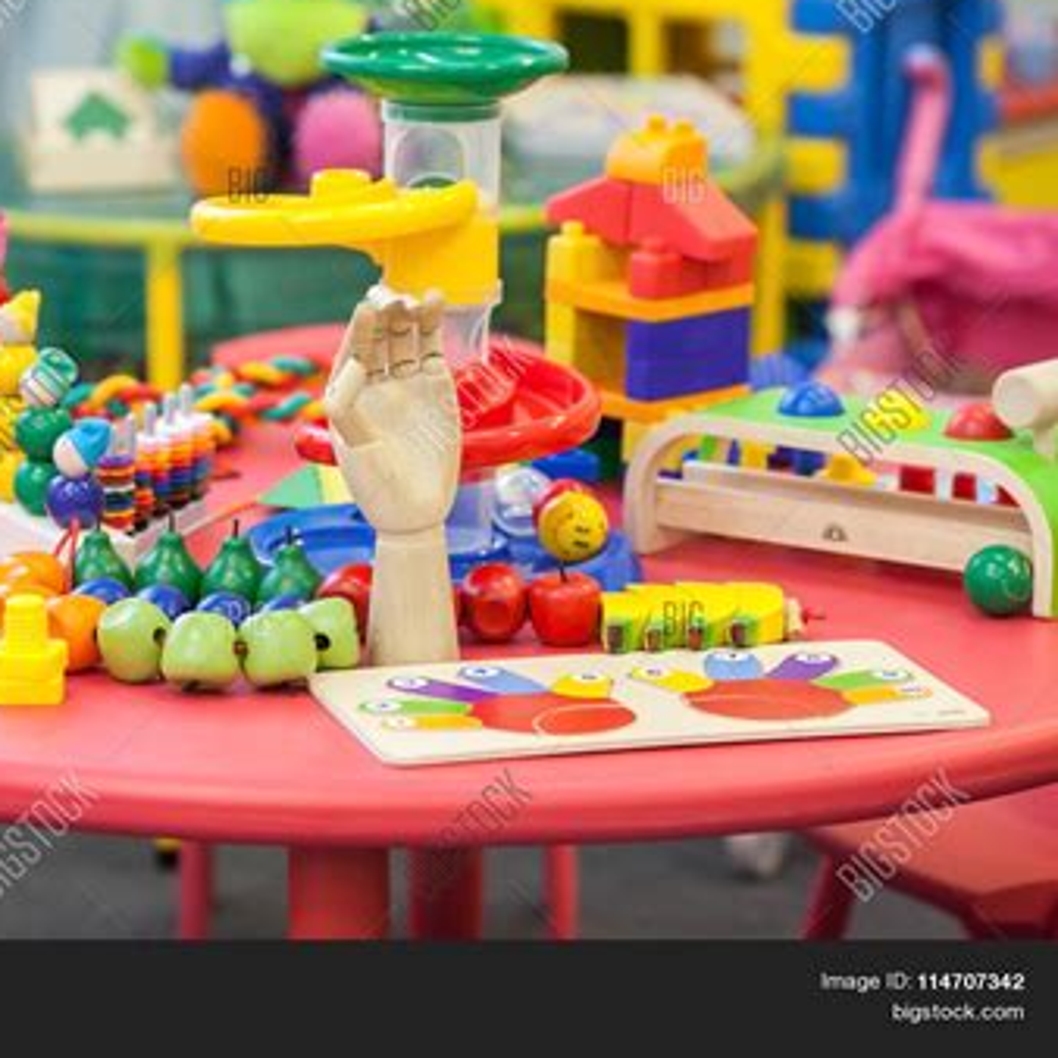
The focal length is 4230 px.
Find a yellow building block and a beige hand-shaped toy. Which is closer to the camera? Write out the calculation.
Yellow building block: pixel (646, 305), depth ~ 242.0 cm
Beige hand-shaped toy: pixel (402, 471), depth ~ 211.6 cm
Comparison: 211.6 < 242.0
Closer to the camera: beige hand-shaped toy
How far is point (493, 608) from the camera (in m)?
2.195
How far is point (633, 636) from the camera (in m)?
2.173
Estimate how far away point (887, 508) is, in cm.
232.8
